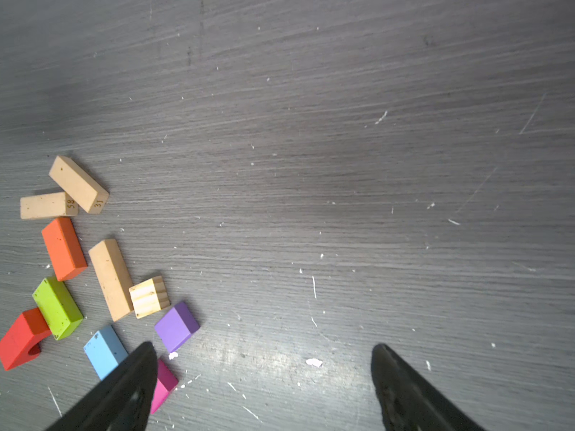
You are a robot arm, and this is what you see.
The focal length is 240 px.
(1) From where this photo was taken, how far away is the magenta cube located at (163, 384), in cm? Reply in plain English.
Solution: Measured from the camera, the magenta cube located at (163, 384) is 21.0 centimeters away.
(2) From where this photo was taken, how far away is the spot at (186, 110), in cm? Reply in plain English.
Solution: Measured from the camera, the spot at (186, 110) is 23.2 centimeters away.
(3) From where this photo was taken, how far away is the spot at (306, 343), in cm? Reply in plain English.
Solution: Measured from the camera, the spot at (306, 343) is 20.0 centimeters away.
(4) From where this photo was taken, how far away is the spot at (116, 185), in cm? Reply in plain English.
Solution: Measured from the camera, the spot at (116, 185) is 24.7 centimeters away.
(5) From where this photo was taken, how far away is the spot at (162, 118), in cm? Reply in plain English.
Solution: Measured from the camera, the spot at (162, 118) is 23.7 centimeters away.
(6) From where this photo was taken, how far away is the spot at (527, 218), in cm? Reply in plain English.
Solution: Measured from the camera, the spot at (527, 218) is 17.5 centimeters away.
